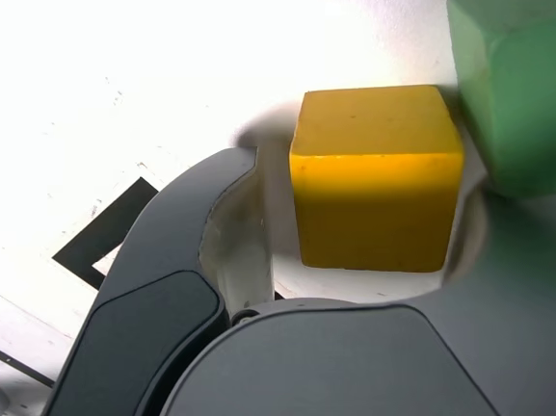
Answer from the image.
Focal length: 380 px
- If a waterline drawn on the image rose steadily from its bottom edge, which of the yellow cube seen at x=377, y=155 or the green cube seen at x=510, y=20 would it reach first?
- The yellow cube
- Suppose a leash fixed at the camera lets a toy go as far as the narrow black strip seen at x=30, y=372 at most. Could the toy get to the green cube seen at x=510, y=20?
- Yes
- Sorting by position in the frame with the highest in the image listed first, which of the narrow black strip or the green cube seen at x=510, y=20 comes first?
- The green cube
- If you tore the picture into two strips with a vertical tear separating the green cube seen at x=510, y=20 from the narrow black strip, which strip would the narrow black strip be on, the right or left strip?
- Left
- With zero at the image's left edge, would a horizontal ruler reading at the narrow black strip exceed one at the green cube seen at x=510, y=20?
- No
